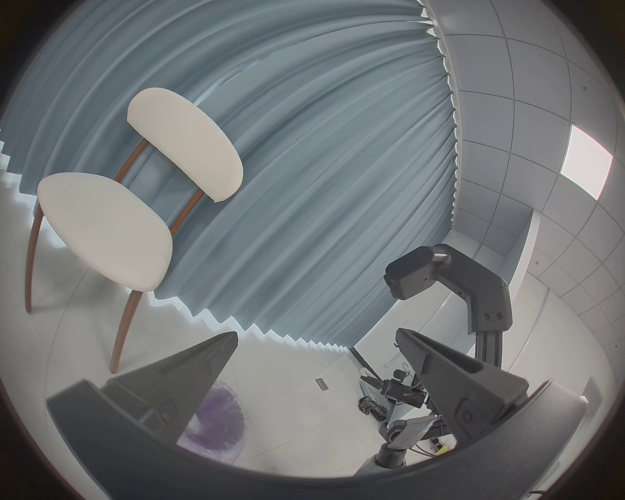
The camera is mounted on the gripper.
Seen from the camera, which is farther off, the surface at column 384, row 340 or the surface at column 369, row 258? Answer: surface at column 384, row 340
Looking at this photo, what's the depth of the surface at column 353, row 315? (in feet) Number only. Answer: 6.1
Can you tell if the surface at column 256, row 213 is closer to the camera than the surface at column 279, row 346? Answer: Yes.
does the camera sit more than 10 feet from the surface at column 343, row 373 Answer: No.
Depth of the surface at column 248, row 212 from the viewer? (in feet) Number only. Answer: 2.5
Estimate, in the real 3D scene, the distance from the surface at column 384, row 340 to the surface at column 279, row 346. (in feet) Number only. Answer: 6.2
